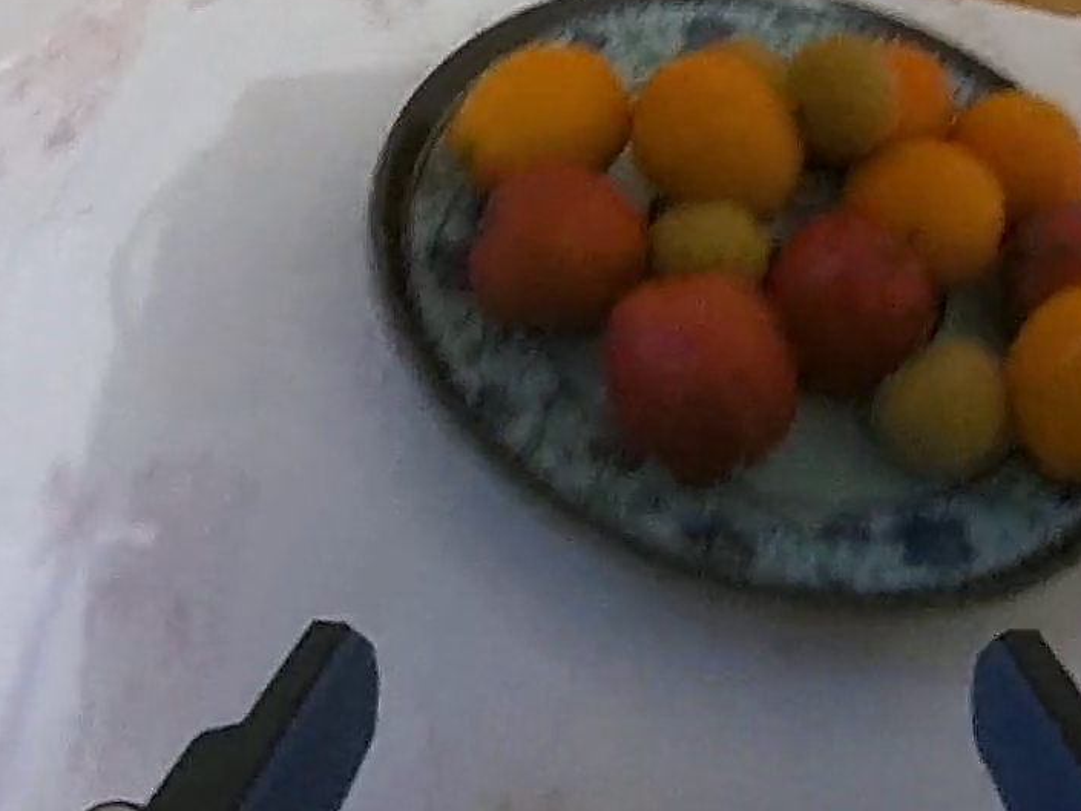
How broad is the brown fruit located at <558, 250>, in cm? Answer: 3.1cm.
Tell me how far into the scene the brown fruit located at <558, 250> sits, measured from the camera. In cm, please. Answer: 15.7cm.
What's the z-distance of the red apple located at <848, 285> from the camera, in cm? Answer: 16.1cm.
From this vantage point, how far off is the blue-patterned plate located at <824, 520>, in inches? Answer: 6.4in.
